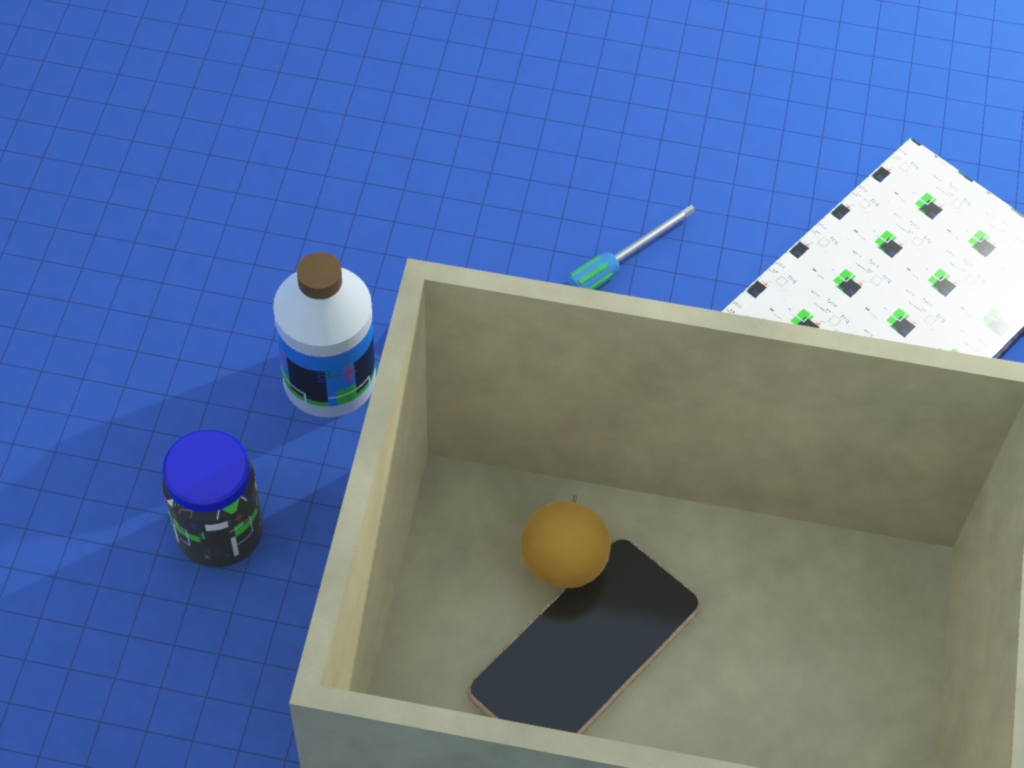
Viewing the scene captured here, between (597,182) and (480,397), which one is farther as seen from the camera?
(597,182)

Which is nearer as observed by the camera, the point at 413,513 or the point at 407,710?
the point at 407,710

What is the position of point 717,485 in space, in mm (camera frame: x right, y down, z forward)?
(142, 70, 1344)

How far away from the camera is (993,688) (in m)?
1.13

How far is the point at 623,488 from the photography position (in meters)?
1.37

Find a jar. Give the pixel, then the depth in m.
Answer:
(212, 498), 1.257 m

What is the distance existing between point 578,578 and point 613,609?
0.04 metres

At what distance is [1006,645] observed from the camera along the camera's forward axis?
1.11 metres

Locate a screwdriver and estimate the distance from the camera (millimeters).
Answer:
(610, 262), 1456 millimeters

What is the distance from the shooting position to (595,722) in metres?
1.28

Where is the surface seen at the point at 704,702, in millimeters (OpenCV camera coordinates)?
(127, 211, 1290)

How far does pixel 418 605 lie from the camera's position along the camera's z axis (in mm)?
1322

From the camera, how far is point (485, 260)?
1477 millimetres

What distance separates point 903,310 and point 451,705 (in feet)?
1.49

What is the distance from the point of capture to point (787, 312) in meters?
1.44

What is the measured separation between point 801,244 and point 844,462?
0.800 ft

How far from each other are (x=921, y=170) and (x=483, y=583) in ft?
1.60

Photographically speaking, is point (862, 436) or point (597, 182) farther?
point (597, 182)

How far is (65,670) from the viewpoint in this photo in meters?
1.29
